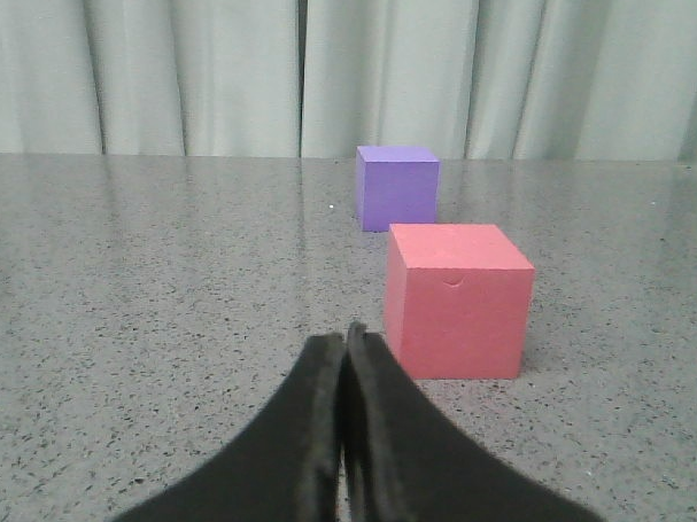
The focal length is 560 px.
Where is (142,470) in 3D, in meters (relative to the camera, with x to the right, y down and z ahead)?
(-0.079, 0.080, 0.220)

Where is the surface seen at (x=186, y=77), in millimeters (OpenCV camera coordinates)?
(-194, -220, 669)

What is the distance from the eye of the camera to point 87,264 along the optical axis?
0.39 meters

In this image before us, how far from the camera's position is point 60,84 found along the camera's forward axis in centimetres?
65.1

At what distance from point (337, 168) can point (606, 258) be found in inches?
13.12

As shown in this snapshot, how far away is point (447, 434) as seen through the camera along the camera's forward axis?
8.0 centimetres

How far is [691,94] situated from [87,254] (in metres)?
0.72

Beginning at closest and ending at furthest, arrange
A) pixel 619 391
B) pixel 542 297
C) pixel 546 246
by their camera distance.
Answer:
pixel 619 391 < pixel 542 297 < pixel 546 246

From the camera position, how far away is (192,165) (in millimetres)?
658

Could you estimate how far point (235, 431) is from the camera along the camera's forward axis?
240 millimetres

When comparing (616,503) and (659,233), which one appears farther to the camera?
(659,233)

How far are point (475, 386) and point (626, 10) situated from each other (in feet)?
1.96

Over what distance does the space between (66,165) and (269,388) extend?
1.635 feet

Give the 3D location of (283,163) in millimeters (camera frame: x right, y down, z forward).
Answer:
(-80, -119, 683)

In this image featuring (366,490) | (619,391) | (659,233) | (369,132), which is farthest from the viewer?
(369,132)

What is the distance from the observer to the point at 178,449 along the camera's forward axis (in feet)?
0.76

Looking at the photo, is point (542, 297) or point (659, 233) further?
point (659, 233)

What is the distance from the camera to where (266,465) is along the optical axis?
72 mm

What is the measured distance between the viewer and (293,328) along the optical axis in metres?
0.32

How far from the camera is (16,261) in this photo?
1.298 ft

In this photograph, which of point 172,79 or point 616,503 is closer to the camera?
point 616,503

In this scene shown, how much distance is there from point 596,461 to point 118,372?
218mm
